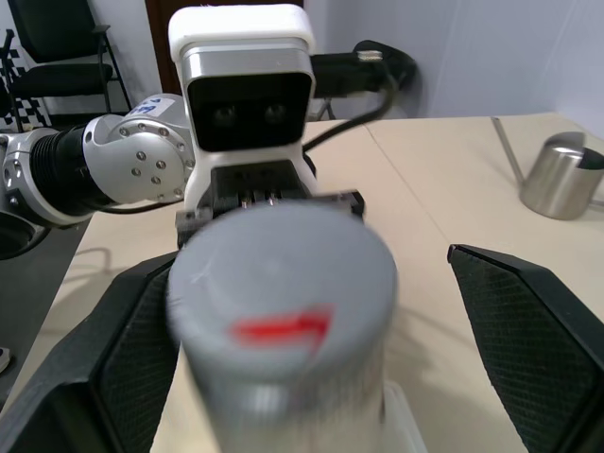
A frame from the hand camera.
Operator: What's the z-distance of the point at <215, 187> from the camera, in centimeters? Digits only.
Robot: 14.5
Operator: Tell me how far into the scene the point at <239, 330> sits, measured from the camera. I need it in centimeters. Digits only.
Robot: 6.5
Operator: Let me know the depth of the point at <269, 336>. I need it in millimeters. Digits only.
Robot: 64
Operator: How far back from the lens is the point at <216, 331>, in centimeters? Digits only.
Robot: 6.6
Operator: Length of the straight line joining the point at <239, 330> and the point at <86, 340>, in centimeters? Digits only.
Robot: 2.5
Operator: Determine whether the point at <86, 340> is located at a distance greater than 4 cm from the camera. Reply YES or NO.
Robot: YES
